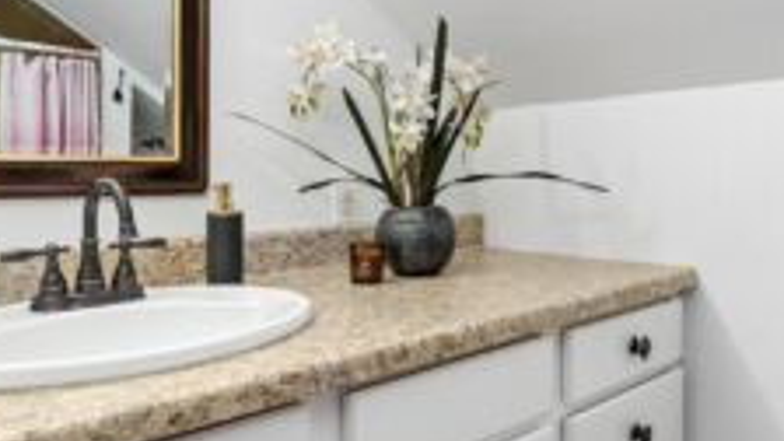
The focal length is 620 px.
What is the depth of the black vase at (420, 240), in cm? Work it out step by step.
Edge pixels: (374, 235), (456, 235)
Actual size ≈ 16.6 cm
Apparent size = 456 - 374 = 82 px
Distance from the camera = focal length · actual size / apparent size = 620 · 16.6 / 82 = 125.5 cm
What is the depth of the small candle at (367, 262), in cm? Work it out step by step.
Edge pixels: (367, 240), (367, 285)
Actual size ≈ 8.3 cm
Apparent size = 285 - 240 = 45 px
Distance from the camera = focal length · actual size / apparent size = 620 · 8.3 / 45 = 114.4 cm
